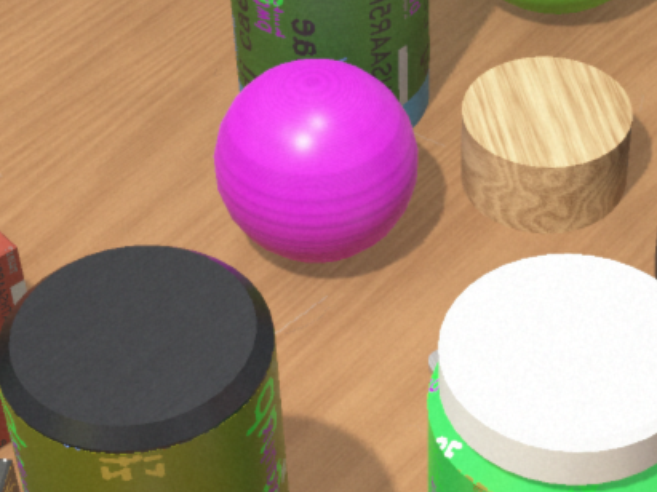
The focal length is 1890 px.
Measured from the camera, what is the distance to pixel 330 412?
0.59 meters

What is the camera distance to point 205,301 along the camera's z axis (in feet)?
1.48

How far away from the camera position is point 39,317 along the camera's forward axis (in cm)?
45.1

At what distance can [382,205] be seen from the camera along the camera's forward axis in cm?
59.8

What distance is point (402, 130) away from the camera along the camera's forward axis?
603 mm

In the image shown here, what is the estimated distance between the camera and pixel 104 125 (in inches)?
27.07

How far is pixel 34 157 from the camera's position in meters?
0.68
